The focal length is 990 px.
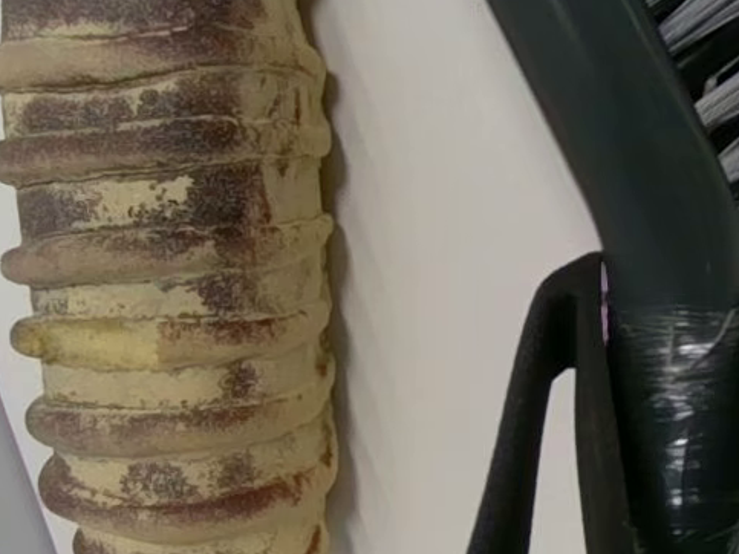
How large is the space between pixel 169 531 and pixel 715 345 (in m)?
0.133

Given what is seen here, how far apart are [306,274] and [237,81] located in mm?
39

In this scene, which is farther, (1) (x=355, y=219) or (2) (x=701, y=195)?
(1) (x=355, y=219)

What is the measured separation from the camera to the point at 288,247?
0.652 ft

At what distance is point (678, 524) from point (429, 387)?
0.109m

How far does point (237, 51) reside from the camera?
0.635ft

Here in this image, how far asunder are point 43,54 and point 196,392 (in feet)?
0.223

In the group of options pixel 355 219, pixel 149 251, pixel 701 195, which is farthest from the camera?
pixel 355 219

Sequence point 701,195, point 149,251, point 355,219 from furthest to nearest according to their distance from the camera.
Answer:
point 355,219
point 149,251
point 701,195

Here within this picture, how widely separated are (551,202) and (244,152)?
0.057 metres

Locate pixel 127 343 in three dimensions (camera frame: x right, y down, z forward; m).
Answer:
(-0.044, 0.013, 0.201)

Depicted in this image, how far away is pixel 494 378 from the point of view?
0.196 m

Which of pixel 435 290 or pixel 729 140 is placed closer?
pixel 729 140

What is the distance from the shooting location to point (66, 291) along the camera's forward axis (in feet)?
0.681

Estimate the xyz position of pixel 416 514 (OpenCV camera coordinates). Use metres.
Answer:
(0.010, 0.051, 0.214)

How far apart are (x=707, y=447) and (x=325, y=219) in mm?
123

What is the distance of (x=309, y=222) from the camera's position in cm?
20.5

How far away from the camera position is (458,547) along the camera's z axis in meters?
0.207

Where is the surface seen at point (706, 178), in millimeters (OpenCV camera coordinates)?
(34, -10, 97)

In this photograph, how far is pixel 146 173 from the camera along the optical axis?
0.197 meters

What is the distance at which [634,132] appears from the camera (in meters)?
0.097

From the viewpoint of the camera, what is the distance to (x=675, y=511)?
100mm
